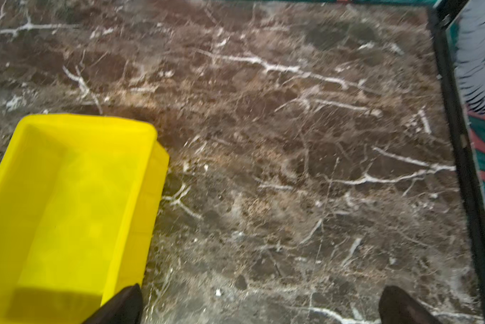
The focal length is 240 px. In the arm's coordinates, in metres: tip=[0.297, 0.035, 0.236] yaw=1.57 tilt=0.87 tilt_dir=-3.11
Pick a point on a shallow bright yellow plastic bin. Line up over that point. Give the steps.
Shallow bright yellow plastic bin: at (54, 249)
Going straight down, the gripper lands at: (264, 278)
Error right in the picture ≈ -0.280 m
Error up in the picture ≈ 0.035 m
Picture right, in the arm's axes = (cos(yaw), sin(yaw)) = (cos(1.57), sin(1.57)) = (0.001, 1.000)
Picture up, in the arm's axes = (-sin(yaw), cos(yaw)) = (-1.000, 0.001)
Move = error right × picture right + error up × picture up = -0.280 × (0.001, 1.000) + 0.035 × (-1.000, 0.001) = (-0.035, -0.280) m
Target = tip + move = (0.297, 0.035) + (-0.035, -0.280) = (0.262, -0.245) m
Distance to move = √((-0.035)² + (-0.280)²) = 0.282 m
Lined up to begin with (within 0.02 m)? 0.282 ≥ 0.02, so no
